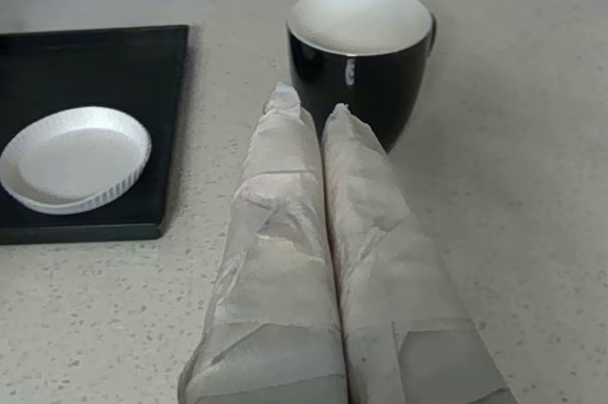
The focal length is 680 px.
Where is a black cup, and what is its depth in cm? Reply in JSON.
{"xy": [362, 27], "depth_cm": 45.1}
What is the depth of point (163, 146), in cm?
47.4
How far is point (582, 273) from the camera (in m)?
0.38
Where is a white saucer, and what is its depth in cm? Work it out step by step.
Position in the image: (74, 159)
Endpoints: (4, 189), (146, 132)
Apparent size = √((146 - 4)² + (189 - 132)²) = 153 px
Real size ≈ 10.0 cm
Depth = focal length · real size / apparent size = 680 · 10.0 / 153 = 44.4 cm
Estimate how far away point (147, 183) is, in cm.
44.3
